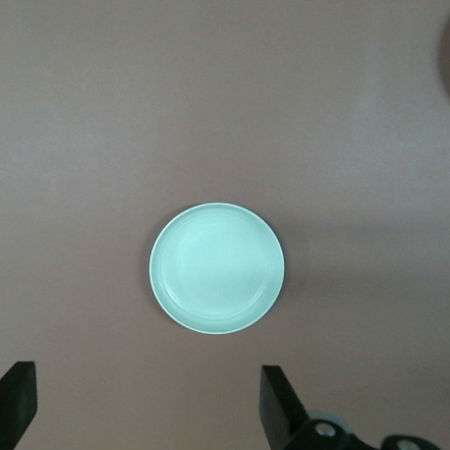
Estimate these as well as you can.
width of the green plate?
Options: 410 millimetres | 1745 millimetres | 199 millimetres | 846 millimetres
199 millimetres
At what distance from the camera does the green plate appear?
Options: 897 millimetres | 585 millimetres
585 millimetres
